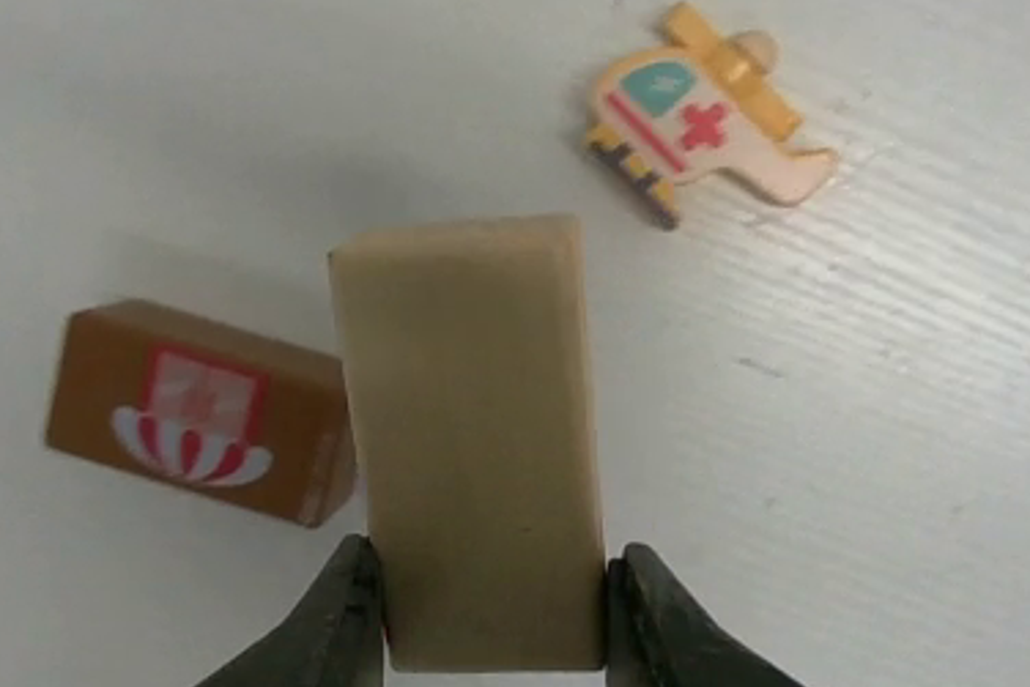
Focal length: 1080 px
<question>Which statement about distance from the camera is false: the light tan oblong wooden block at (464,351) is nearer or the darker brown block at (204,406) is nearer?</question>
<answer>The darker brown block is nearer.</answer>
<question>Is `depth(the darker brown block at (204,406)) - depth(the light tan oblong wooden block at (464,351))` negative or positive?</question>
<answer>Positive.</answer>
<question>If this image were rotated a full 360 degrees, on which side of the darker brown block at (204,406) would the light tan oblong wooden block at (464,351) be, left or right?</question>
<answer>Right.</answer>
<question>With the photo rotated by one half turn, is the light tan oblong wooden block at (464,351) to the left or right of the darker brown block at (204,406)?</question>
<answer>Left.</answer>
